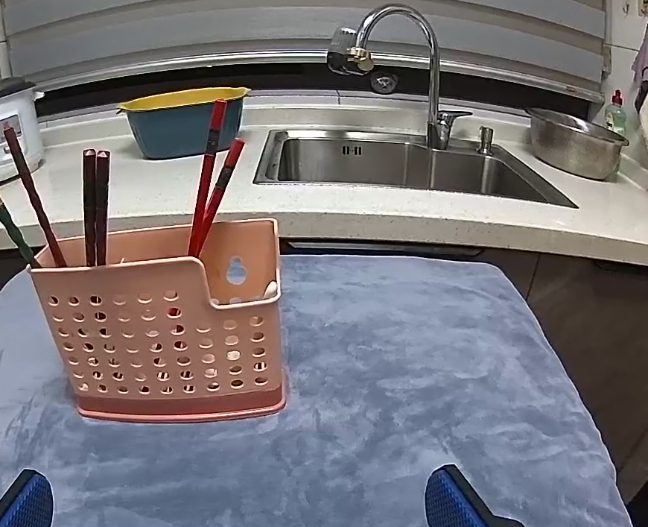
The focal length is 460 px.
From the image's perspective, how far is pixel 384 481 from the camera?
0.296 metres

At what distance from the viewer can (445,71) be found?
1126mm

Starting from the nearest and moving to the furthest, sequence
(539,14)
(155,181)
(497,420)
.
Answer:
(497,420), (155,181), (539,14)

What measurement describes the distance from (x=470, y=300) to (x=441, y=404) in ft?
0.613

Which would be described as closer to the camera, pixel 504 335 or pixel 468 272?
pixel 504 335

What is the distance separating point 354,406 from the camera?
1.183 ft

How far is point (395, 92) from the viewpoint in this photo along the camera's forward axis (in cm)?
117.9

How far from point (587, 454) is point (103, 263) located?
402 mm

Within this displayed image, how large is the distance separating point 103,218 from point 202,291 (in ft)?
0.272

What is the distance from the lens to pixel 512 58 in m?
1.094

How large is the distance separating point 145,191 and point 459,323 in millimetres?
513

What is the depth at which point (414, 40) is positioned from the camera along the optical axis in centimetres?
108.0

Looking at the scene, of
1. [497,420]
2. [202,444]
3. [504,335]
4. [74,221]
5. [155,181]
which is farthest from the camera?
[155,181]

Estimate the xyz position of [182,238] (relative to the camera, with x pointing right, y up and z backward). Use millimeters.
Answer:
(-107, 21, -345)

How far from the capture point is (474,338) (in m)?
0.454

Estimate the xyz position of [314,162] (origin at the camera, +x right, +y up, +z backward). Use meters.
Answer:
(-0.017, 0.241, -1.084)

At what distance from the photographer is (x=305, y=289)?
53.3cm

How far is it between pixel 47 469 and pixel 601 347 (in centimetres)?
89.0

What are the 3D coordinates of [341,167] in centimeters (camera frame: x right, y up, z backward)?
(4.6, 23.0, -109.2)

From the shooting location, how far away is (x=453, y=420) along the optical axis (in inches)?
13.75

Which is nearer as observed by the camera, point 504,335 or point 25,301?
point 504,335

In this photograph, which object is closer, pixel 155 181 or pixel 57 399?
pixel 57 399

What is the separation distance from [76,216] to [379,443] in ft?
1.796
